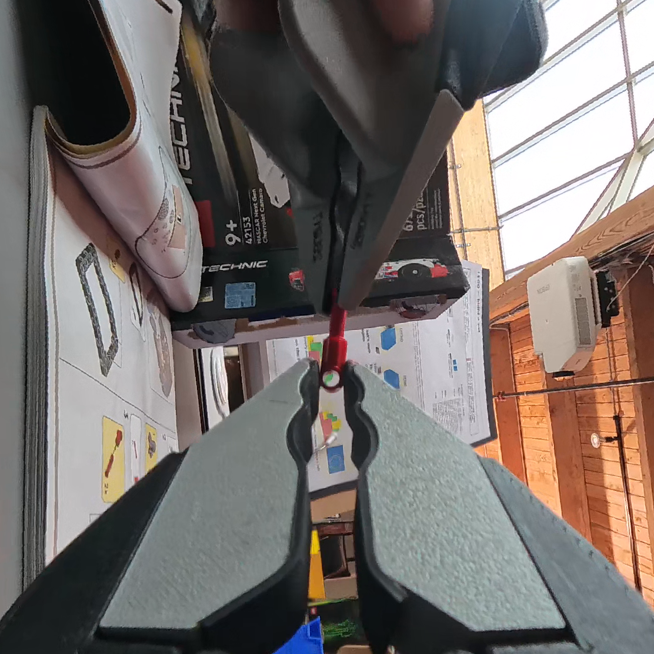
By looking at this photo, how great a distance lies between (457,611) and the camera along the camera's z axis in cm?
6.0

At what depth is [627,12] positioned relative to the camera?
494.7cm

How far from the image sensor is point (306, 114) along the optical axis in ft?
0.532

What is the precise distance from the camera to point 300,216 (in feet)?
0.545

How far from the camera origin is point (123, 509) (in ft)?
0.256

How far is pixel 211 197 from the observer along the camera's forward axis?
1.451ft

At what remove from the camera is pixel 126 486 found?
0.250 meters

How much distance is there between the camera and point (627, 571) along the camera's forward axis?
146.52 inches

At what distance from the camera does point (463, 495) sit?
0.081 m

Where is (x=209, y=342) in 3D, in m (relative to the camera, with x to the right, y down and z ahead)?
(-0.100, 0.018, 0.410)

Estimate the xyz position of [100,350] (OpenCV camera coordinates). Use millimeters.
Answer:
(-114, 15, 243)
